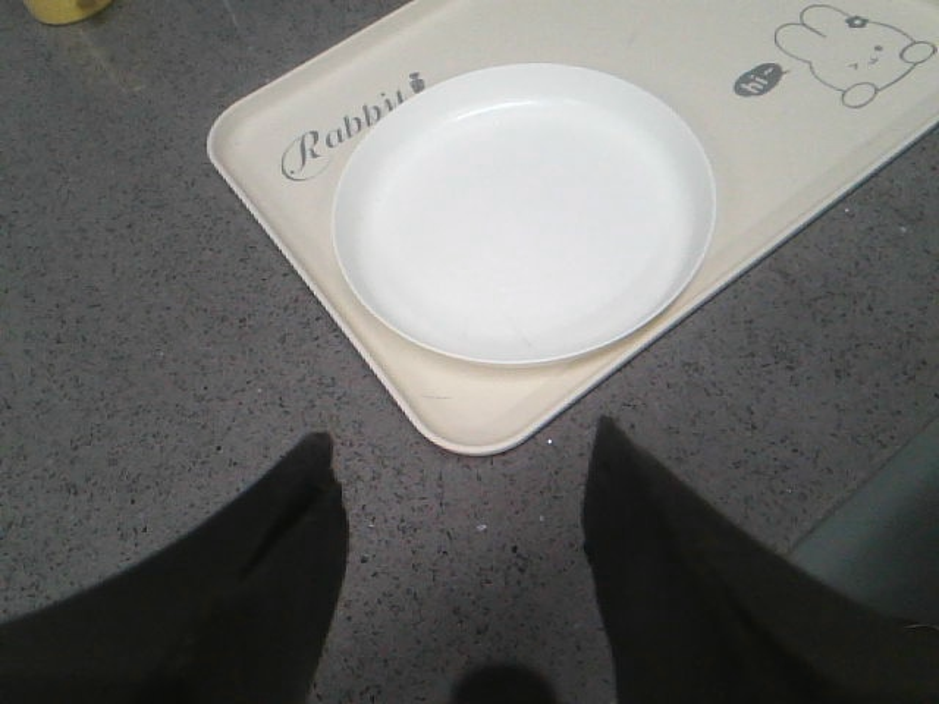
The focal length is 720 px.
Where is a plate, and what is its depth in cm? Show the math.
Pixel: (525, 211)
Opposite edges: (333, 214), (715, 214)
Size in pixels = 715 - 333 = 382 px
Actual size ≈ 18.1 cm
Distance = focal length × actual size / size in pixels = 720 × 18.1 / 382 = 34.1 cm
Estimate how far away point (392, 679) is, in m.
0.263
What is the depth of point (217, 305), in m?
0.361
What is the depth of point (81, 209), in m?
0.409
